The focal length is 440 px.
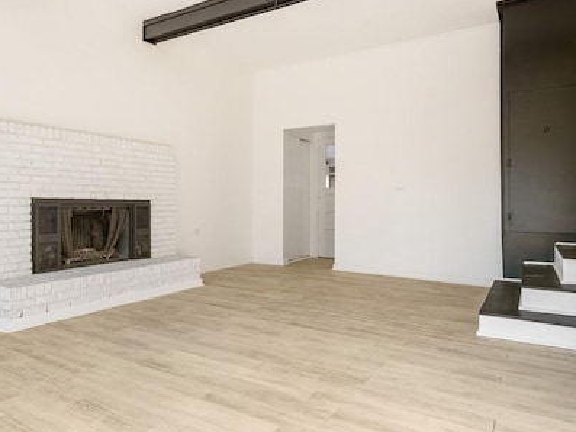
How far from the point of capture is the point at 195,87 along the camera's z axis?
620cm

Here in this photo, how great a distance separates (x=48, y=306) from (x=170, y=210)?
7.65ft

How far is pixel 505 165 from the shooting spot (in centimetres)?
506

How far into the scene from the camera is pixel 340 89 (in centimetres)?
678

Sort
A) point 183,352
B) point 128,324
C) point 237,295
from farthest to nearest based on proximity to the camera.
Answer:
point 237,295, point 128,324, point 183,352

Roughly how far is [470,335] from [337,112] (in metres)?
4.16

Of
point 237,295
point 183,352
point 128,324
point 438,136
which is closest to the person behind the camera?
point 183,352

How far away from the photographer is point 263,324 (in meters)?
3.67

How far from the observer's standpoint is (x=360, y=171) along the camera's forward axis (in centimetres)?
665

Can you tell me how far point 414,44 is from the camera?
622 cm

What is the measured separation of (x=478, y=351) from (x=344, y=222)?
372 centimetres

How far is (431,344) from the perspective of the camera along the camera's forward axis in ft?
10.8

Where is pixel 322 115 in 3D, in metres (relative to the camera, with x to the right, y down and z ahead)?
(0.50, -1.55, 6.93)

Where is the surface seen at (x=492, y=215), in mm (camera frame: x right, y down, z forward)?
(2485, -4, 5828)

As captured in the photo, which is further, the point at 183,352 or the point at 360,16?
the point at 360,16

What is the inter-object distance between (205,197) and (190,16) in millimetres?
2497

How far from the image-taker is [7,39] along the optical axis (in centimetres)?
375

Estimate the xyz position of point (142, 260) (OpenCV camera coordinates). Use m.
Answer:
(-1.72, 0.52, 4.98)

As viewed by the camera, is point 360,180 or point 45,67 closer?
point 45,67

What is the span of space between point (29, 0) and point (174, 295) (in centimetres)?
327

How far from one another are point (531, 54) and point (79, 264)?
5.19 m

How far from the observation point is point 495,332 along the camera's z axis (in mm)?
3473

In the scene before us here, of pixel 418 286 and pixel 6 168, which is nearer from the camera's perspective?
pixel 6 168
